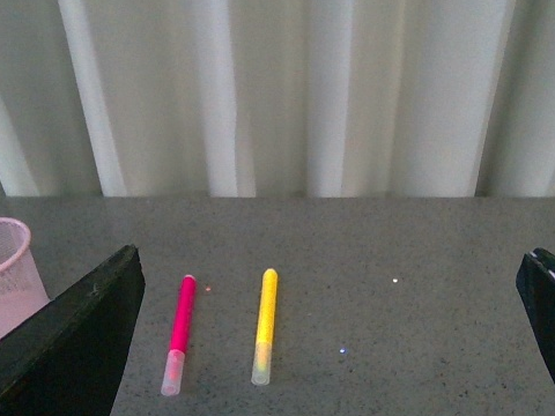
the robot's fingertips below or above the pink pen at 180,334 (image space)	above
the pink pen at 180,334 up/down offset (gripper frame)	11.1 in down
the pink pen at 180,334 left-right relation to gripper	left
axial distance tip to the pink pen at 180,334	8.2 in
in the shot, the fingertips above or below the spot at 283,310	above
